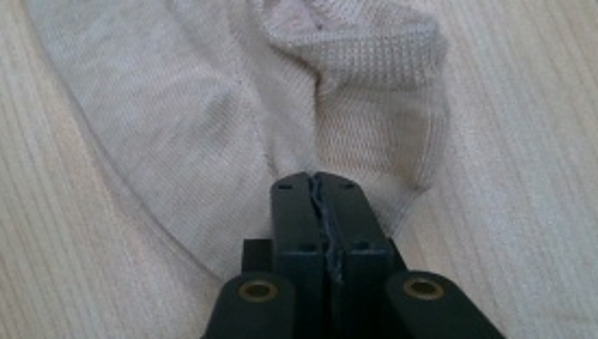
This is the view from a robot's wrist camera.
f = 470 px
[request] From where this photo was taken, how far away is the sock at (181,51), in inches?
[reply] 4.6 in from the camera.
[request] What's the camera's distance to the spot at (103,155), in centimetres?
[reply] Roughly 11.2 cm.
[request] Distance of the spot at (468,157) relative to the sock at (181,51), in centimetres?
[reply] About 7.5 cm, straight-line.
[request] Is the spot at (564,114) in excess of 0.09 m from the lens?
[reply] yes
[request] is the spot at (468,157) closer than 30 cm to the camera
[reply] yes
